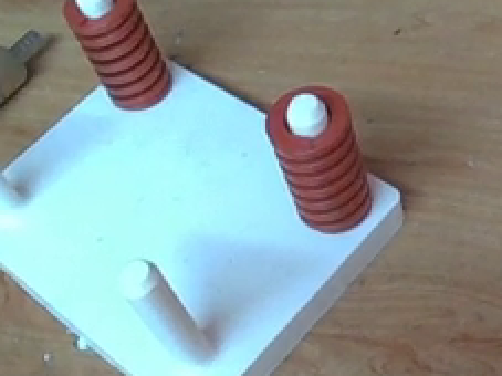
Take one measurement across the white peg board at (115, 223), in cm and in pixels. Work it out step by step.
True size ~ 12.1 cm
Edge pixels: (45, 305), (228, 93)
Size in pixels = sqrt((228 - 45)**2 + (305 - 93)**2) = 280 px
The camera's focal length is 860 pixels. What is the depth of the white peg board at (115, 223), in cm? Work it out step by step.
Distance = focal length * true size / size in pixels = 860 * 12.1 / 280 = 37.2 cm
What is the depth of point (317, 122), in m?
0.29
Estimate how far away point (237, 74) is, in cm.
41.2
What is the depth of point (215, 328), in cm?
32.0
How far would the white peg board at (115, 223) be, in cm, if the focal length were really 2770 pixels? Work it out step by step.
Distance = focal length * true size / size in pixels = 2770 * 12.1 / 280 = 119.7 cm
